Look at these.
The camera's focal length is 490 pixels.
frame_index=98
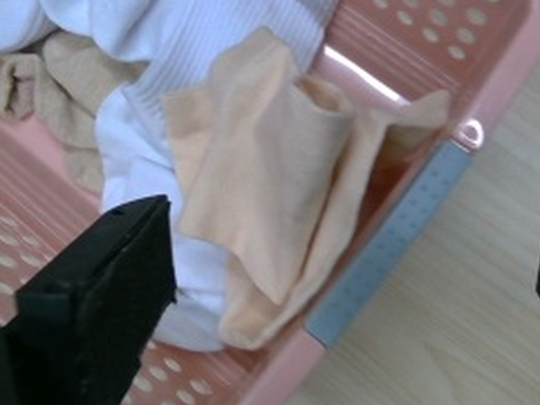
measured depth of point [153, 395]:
189 millimetres
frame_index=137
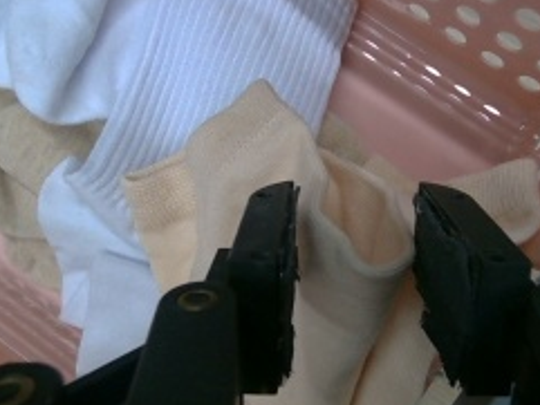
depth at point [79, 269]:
185 millimetres
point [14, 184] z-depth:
189 millimetres
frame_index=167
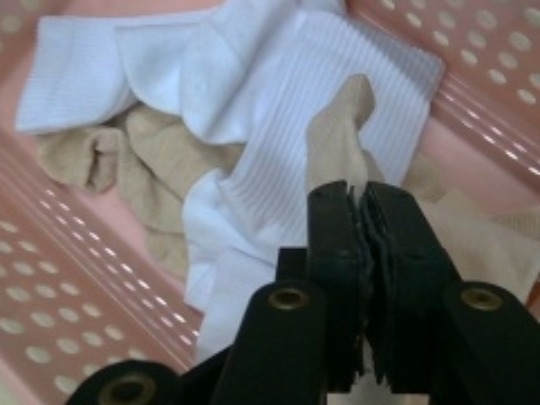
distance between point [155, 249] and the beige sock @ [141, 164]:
41 millimetres
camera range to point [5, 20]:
254 millimetres
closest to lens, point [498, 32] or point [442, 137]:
point [498, 32]
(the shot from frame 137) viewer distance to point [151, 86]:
172 millimetres
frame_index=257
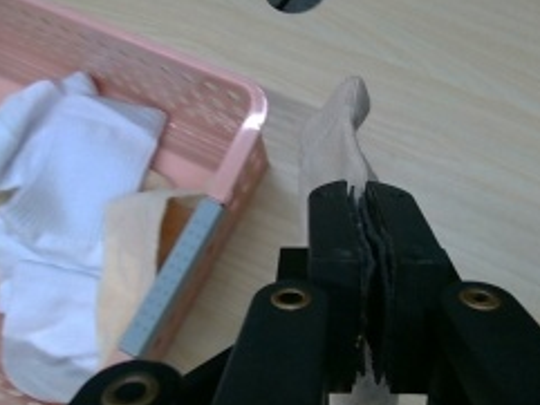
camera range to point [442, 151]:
315 millimetres
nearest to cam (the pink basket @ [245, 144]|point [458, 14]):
the pink basket @ [245, 144]
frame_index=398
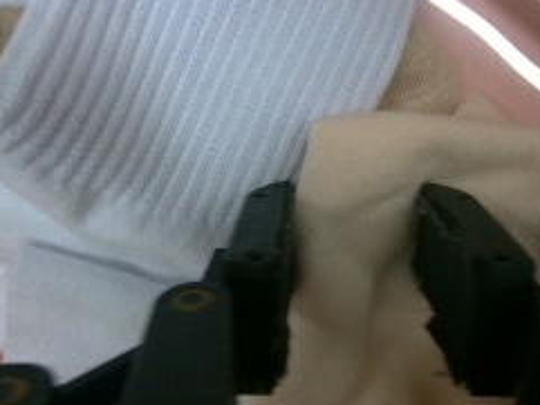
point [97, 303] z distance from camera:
107 millimetres
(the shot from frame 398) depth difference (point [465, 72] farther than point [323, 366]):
24 millimetres
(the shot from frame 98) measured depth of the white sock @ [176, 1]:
241 millimetres
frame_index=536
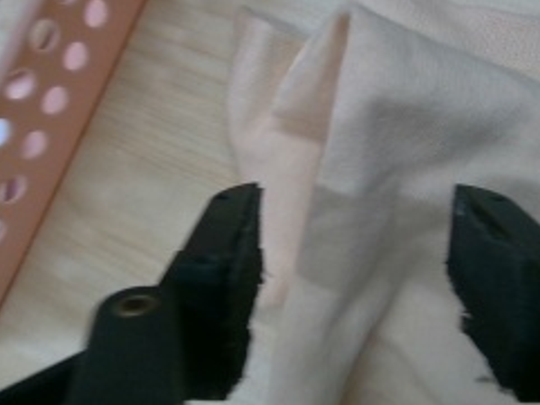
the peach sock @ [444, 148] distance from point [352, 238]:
36 millimetres
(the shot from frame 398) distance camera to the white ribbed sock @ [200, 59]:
96 millimetres
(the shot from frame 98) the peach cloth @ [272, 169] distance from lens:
176 millimetres
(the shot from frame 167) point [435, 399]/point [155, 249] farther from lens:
point [155, 249]
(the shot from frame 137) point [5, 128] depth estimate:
178 millimetres
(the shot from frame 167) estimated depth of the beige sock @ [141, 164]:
233 millimetres
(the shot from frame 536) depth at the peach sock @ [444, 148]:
131 millimetres
